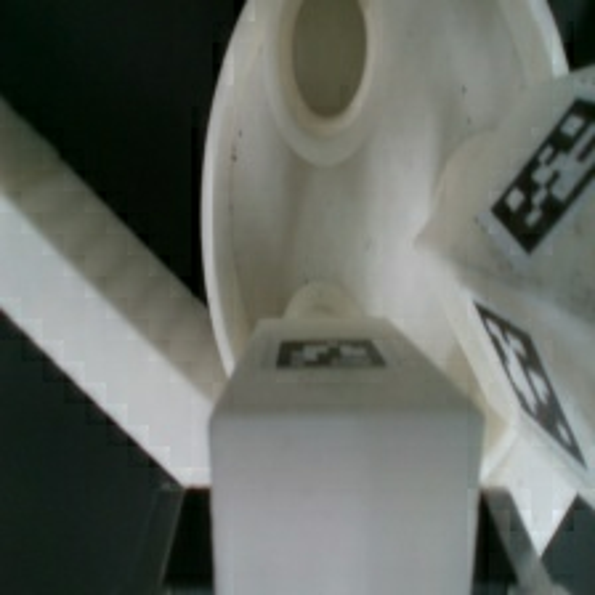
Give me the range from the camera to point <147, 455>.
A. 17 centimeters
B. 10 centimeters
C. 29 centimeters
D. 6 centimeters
A.
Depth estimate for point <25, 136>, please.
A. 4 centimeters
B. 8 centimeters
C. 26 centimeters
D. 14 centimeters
D.
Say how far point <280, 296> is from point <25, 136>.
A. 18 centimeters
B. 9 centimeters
B.
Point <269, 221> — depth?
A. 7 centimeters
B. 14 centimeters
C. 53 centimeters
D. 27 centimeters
B.
